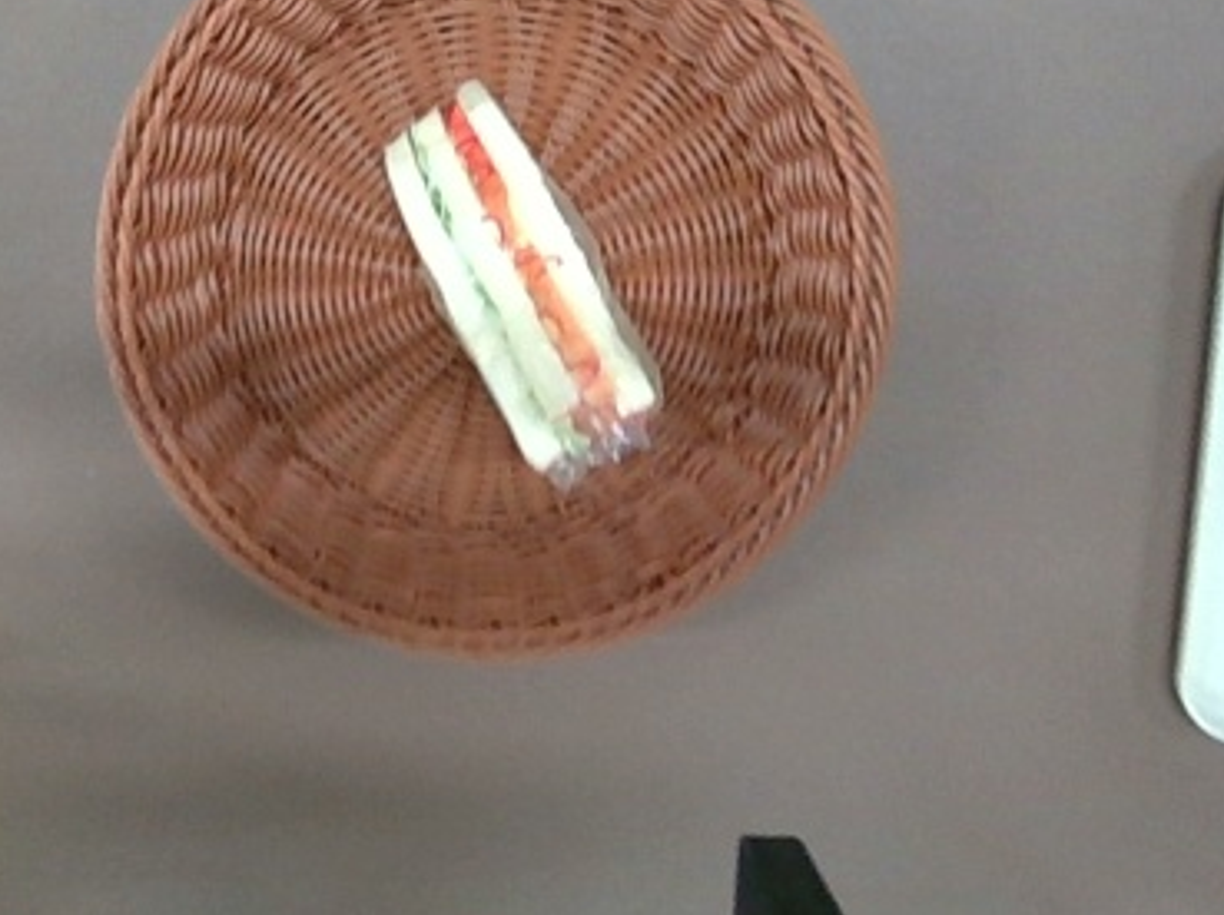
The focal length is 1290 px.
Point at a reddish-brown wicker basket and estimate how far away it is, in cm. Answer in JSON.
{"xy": [310, 409], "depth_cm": 53.2}
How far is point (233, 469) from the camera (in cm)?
51.5
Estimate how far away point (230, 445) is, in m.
0.52
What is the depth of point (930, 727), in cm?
57.5
